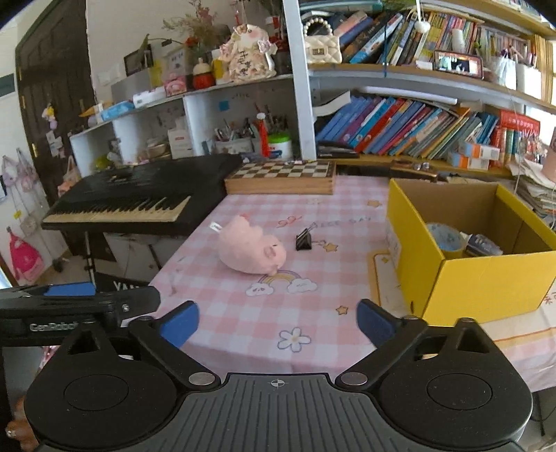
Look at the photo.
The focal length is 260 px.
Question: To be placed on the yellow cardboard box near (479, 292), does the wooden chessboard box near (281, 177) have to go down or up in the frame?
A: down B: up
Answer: A

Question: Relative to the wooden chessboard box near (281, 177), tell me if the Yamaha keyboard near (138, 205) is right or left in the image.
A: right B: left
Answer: B

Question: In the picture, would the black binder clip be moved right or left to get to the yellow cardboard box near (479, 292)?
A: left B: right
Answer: B

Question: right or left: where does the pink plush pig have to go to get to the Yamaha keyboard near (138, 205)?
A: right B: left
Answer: B

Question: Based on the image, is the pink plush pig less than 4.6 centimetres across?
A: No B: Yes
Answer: A

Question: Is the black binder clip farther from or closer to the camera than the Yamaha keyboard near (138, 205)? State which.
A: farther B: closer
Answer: B

